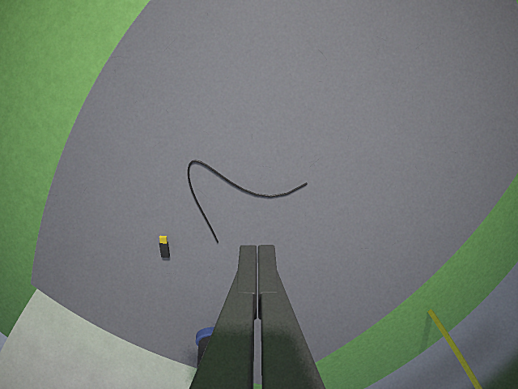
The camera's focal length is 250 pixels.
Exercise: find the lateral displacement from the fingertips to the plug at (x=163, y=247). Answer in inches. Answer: Left 5.9 inches.
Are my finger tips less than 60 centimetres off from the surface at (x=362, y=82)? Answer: Yep.
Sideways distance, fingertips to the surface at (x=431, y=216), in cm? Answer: Right 34.8 centimetres.
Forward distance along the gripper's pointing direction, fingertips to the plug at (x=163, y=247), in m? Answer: 0.196 metres.
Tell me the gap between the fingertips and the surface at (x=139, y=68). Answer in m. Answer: 0.278 metres.
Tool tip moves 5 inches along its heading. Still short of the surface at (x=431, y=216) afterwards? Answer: Yep.
